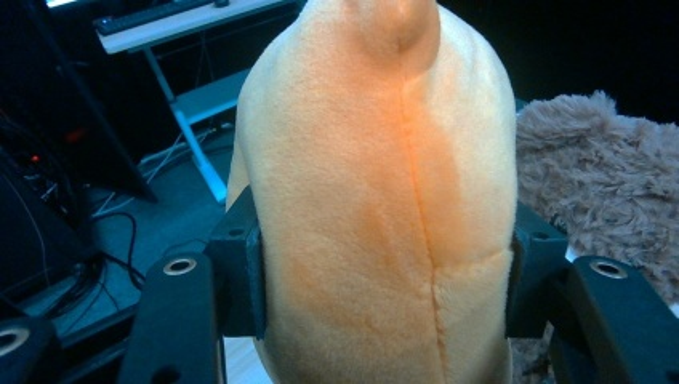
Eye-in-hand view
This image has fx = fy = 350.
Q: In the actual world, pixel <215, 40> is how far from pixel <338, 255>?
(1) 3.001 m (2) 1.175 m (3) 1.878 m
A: (3)
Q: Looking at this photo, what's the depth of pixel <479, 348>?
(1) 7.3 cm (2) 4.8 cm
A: (1)
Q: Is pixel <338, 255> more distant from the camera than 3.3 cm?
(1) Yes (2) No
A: (1)
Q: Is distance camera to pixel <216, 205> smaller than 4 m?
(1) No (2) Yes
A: (2)
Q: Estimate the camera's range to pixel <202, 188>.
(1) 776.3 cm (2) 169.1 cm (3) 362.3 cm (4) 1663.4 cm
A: (2)
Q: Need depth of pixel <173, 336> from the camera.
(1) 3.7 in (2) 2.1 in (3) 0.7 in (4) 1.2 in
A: (2)
